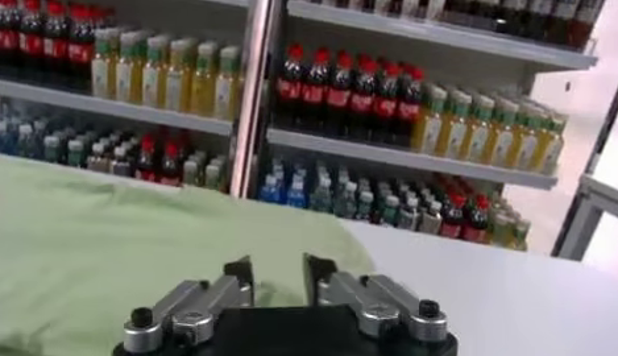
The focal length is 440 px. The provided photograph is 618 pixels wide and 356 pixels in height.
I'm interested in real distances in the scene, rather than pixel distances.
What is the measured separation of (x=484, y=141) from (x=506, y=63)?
1.457 feet

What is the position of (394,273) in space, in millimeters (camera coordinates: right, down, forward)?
(76, 86, 392)

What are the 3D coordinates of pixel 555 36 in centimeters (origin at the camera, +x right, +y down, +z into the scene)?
(69.9, -40.1, 129.6)

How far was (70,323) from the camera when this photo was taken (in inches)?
9.59

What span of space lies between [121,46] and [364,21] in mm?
684

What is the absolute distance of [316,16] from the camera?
1236 mm

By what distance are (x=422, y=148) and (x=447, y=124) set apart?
96 millimetres

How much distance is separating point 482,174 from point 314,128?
20.30 inches

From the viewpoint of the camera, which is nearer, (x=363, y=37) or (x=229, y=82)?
(x=229, y=82)

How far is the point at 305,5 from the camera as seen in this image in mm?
1199

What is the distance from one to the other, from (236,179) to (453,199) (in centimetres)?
67.4

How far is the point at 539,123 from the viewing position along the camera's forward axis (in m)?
1.304

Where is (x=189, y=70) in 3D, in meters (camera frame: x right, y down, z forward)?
(-0.349, -0.310, 1.267)

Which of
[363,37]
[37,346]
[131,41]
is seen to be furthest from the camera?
[363,37]

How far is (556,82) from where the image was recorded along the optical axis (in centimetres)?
148.0

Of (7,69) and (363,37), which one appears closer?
(7,69)

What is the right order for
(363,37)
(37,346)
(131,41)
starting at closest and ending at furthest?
(37,346) → (131,41) → (363,37)

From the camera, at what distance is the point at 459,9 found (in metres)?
1.275

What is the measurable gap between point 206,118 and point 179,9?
47.2 centimetres

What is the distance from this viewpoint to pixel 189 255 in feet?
1.152

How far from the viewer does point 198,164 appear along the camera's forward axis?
1.356 m

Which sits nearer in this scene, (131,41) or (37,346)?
(37,346)

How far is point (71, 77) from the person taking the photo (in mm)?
1264
